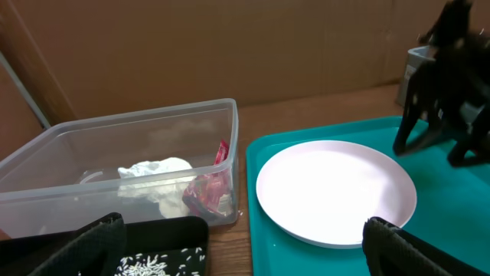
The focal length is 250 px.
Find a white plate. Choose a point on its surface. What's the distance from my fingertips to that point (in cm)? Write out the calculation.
Where the fingertips would meet: pixel (243, 226), depth ≈ 9.5 cm
White plate: pixel (332, 183), depth ≈ 33.3 cm
Forward = object depth - fingertip depth = 33.3 - 9.5 = 23.8 cm
Right of the fingertips ≈ 11.7 cm
Down from the fingertips ≈ 2.6 cm
Distance = √(forward² + right² + down²) = √(23.8² + 11.7² + 2.6²) = 26.6 cm
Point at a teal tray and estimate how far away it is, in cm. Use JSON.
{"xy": [449, 221], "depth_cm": 26.3}
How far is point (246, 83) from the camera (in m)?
0.595
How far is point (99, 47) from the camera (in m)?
0.566
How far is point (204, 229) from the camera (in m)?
0.264
